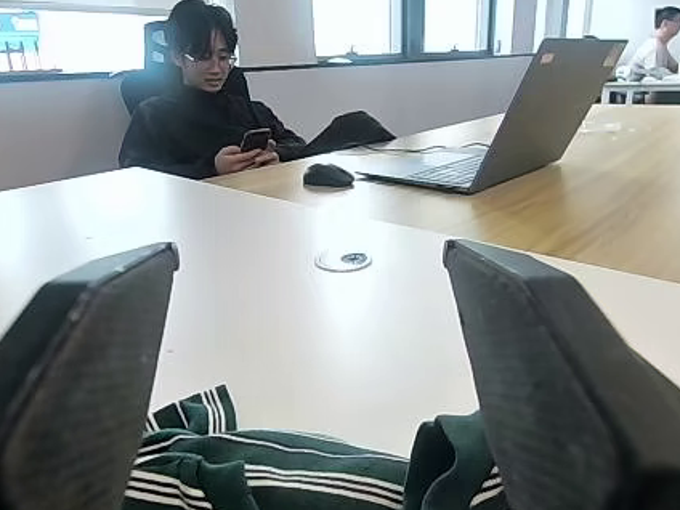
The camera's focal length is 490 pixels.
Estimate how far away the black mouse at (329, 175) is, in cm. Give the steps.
Real span ~ 8.9 cm
Edge pixels: (305, 173), (353, 178)
Span in pixels = sqrt((353 - 305)**2 + (178 - 173)**2) = 48 px
Depth = focal length * real span / span in pixels = 490 * 8.9 / 48 = 90.9 cm
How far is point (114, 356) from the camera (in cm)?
7.5
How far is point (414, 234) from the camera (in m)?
0.56
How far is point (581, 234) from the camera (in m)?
0.55
